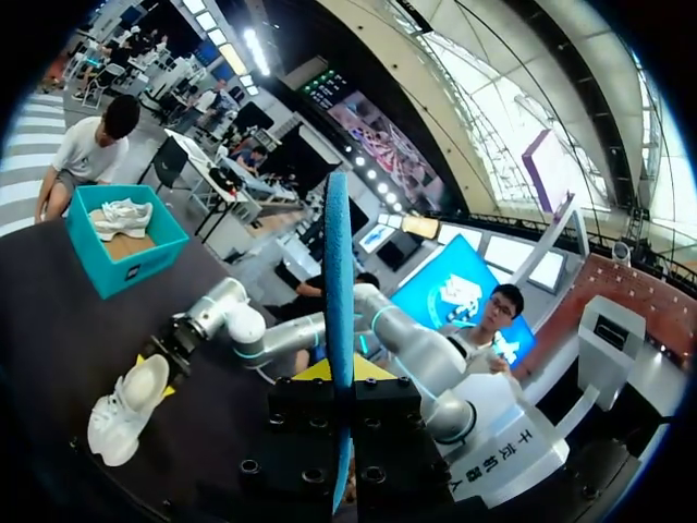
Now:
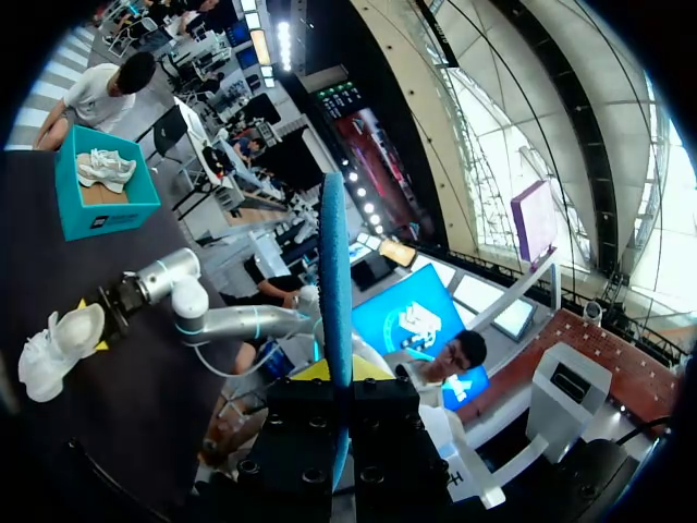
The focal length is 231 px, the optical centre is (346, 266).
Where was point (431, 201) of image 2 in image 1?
[442, 168]
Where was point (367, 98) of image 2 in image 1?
[353, 82]
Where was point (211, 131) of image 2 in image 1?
[209, 151]
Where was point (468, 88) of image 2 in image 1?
[449, 49]
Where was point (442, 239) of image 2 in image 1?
[461, 203]
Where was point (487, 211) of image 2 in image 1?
[498, 167]
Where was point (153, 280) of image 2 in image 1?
[205, 317]
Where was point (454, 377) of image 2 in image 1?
[503, 341]
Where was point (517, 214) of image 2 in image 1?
[530, 167]
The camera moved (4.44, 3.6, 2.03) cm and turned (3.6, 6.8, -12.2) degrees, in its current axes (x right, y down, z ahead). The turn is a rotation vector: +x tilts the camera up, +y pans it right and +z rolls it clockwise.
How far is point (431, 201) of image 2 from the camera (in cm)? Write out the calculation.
Match in image 1: (442, 168)
Lens distortion: too large to triangulate
Depth ≈ 601.0 cm
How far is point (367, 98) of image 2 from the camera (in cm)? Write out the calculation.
Match in image 1: (353, 82)
Lens distortion: too large to triangulate
Depth ≈ 572.1 cm
